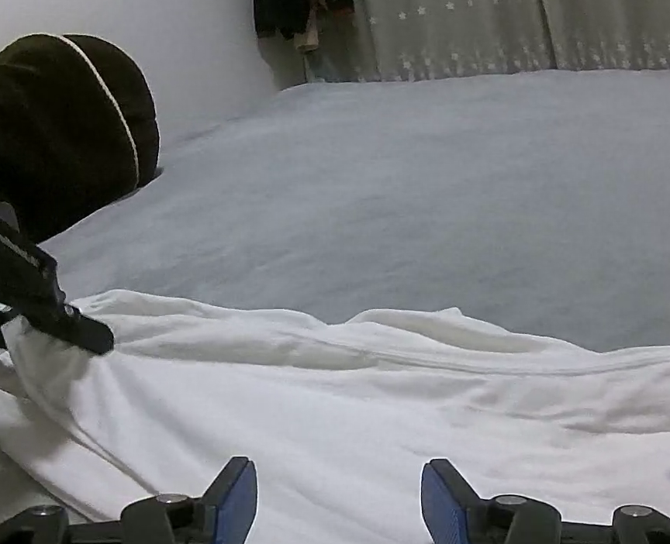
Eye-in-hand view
farther from lens, the point at (x=435, y=25) or the point at (x=433, y=246) = The point at (x=435, y=25).
farther object (the point at (x=500, y=58) | the point at (x=119, y=144)) = The point at (x=500, y=58).
the point at (x=452, y=381) z-depth = 20.7 cm.
the point at (x=8, y=0) observed depth = 157.1 cm.
camera-to-point at (x=175, y=421) distance = 22.0 cm.
